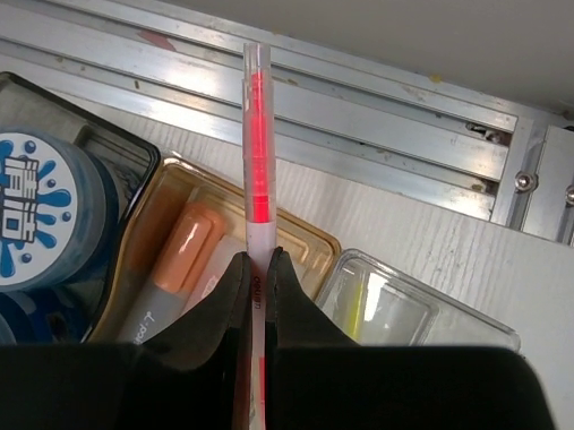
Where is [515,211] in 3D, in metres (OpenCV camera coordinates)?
(0.133, -0.002, 0.260)

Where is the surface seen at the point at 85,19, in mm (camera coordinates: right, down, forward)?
(-127, -123, 276)

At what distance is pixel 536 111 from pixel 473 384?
0.283 m

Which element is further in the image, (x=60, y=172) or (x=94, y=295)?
(x=94, y=295)

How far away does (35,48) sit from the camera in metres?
0.269

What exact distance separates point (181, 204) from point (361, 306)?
0.354 feet

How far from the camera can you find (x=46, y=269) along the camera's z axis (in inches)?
6.32

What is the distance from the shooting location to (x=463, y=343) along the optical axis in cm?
24.0

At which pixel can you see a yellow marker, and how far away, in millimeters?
(356,312), 239 millimeters

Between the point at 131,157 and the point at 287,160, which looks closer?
the point at 131,157

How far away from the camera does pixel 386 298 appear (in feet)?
0.789

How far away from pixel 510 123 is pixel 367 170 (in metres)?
0.090

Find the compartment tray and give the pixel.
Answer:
[315, 233]

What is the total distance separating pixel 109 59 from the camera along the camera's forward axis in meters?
0.271

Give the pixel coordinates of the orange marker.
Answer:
(182, 258)

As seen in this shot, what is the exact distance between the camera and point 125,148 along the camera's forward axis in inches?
7.42

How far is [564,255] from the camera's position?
243 mm

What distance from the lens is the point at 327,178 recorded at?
0.806 feet

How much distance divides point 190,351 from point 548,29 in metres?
0.235

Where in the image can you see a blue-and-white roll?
(13, 207)

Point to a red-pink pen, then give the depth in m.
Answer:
(256, 145), 0.135 m

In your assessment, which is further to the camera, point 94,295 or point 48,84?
point 48,84
